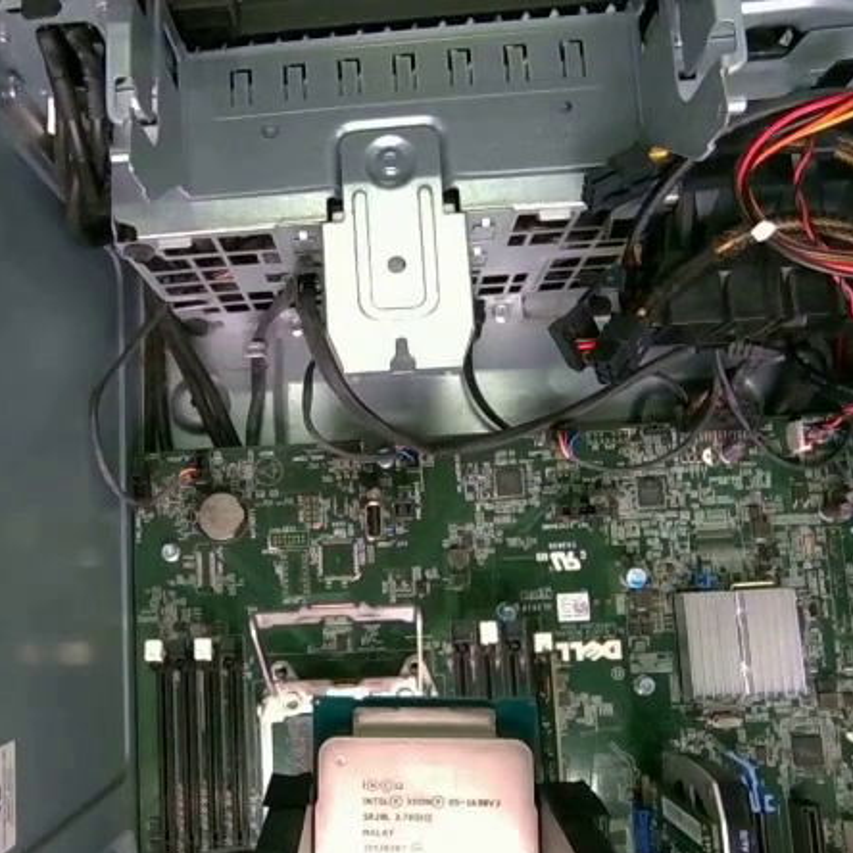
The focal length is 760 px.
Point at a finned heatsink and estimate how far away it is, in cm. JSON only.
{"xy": [740, 640], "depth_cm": 29.9}
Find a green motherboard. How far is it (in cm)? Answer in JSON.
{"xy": [642, 560], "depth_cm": 31.5}
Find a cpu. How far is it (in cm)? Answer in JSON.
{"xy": [425, 821], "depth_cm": 14.1}
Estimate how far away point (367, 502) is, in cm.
32.4
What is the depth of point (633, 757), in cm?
30.7
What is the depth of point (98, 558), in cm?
29.5
